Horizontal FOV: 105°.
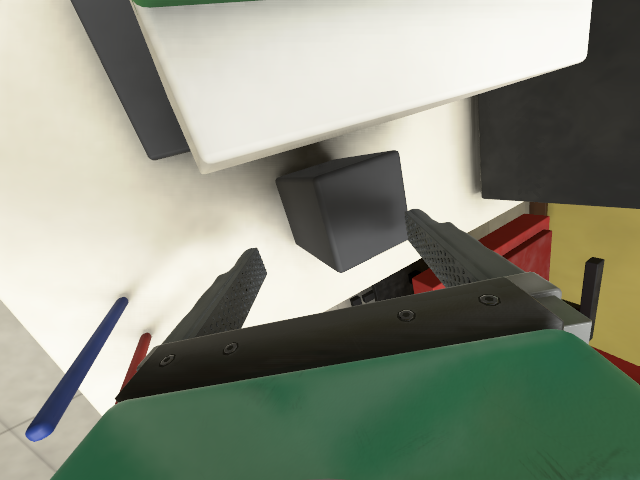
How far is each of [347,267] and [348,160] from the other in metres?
0.090

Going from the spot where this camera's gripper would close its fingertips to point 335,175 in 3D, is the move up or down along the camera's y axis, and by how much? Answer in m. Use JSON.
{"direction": "up", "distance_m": 0.047}

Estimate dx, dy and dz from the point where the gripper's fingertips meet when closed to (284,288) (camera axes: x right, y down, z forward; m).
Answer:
(-0.049, 0.052, 0.094)

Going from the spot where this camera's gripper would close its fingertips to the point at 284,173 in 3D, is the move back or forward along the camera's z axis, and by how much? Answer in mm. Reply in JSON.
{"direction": "forward", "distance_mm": 66}

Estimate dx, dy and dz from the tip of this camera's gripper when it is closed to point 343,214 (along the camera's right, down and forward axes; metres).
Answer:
(0.008, -0.021, -0.010)

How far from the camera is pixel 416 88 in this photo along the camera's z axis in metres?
0.097

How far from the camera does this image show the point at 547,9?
12.0cm

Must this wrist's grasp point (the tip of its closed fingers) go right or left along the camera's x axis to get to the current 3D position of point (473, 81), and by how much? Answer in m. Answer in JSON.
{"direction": "right", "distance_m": 0.059}

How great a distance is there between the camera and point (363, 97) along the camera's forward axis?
89mm

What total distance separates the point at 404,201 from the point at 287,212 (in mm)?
113

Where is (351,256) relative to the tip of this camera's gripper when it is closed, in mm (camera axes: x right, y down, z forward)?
(15, 9, 1)

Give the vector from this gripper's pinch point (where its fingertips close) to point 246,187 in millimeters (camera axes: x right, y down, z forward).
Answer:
(-80, -54, 53)

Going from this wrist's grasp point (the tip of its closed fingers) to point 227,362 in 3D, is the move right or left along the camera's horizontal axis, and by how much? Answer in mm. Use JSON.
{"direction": "left", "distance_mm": 34}

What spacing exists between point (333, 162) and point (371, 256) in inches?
3.82

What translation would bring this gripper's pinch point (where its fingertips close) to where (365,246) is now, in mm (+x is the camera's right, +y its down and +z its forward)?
(26, 2, 5)

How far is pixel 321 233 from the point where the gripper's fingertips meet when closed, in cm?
1.1

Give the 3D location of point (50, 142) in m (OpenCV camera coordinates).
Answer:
(-0.192, -0.069, 0.176)

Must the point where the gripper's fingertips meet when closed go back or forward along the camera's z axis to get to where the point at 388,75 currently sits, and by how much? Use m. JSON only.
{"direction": "back", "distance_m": 0.095}

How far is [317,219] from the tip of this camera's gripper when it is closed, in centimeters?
2.1

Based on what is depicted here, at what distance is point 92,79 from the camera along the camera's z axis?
178 millimetres
